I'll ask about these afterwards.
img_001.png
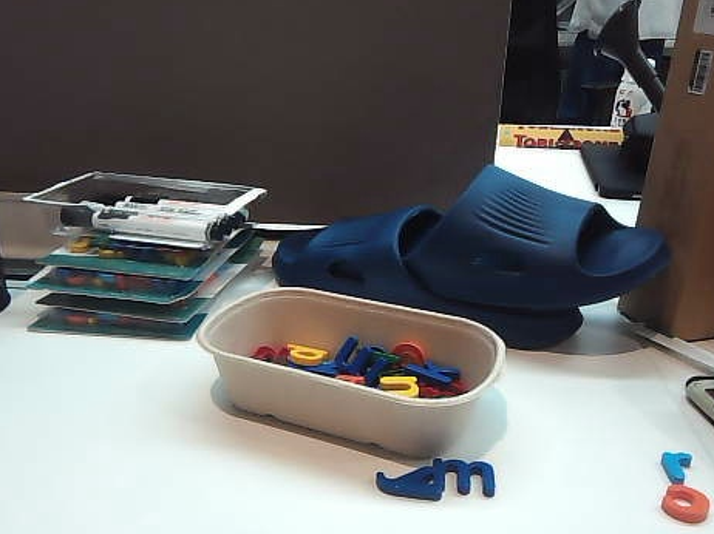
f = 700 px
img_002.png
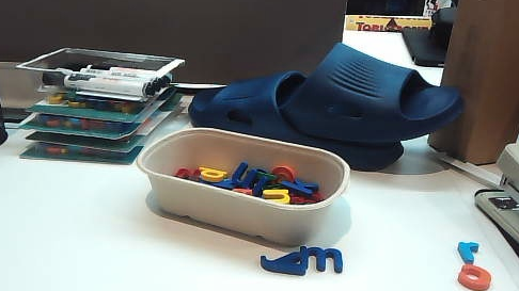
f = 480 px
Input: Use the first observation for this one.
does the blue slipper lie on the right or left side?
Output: right
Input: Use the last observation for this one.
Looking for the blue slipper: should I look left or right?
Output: right
